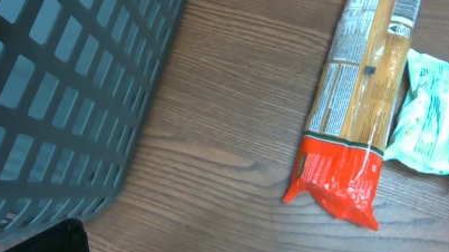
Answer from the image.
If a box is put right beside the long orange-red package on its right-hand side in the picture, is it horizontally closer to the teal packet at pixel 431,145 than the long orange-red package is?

yes

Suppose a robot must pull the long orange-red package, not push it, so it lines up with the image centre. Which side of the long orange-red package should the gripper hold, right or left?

left

